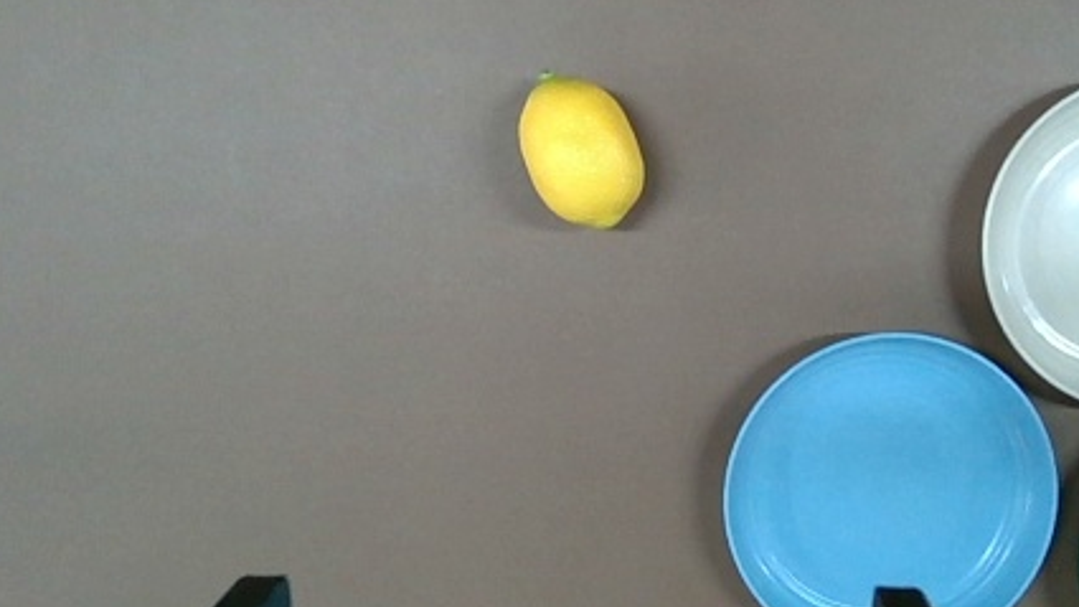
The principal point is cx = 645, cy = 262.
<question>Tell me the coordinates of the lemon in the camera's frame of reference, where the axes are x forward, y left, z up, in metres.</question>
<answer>(0.524, 0.036, 0.063)</answer>
